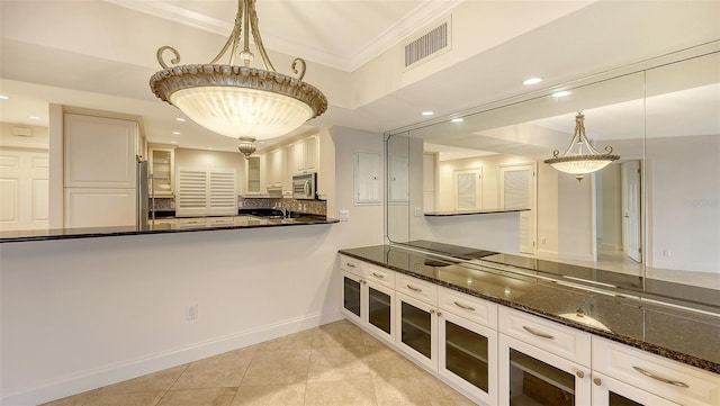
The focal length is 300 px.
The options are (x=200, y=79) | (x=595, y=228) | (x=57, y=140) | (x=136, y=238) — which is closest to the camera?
(x=200, y=79)

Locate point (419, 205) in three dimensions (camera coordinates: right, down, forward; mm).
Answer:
(637, 24, 3213)

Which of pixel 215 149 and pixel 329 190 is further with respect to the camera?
pixel 215 149

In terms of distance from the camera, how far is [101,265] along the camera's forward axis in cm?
224

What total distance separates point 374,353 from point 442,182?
1695mm

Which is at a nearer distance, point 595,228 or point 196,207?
point 595,228

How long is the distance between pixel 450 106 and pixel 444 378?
2139 millimetres

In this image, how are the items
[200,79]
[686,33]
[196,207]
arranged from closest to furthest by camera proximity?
[200,79], [686,33], [196,207]

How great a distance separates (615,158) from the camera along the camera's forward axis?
72.1 inches

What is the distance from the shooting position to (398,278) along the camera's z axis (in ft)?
8.34

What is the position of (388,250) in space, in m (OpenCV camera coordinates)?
(0.32, 0.53, 3.32)

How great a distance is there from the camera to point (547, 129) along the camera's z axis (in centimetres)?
212

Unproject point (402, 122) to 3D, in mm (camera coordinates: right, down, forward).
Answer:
(433, -831, 3055)

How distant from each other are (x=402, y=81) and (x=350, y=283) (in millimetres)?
2101

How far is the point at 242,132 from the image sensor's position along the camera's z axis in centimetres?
132

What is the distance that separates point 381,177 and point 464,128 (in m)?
1.16

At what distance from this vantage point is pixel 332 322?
10.9 ft

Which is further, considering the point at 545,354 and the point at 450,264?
the point at 450,264

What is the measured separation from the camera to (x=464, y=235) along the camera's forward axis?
2.79 meters

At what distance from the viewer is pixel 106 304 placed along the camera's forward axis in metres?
2.26

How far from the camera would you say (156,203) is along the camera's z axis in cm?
545

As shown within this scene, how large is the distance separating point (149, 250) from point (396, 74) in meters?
2.38

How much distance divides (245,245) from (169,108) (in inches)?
63.1
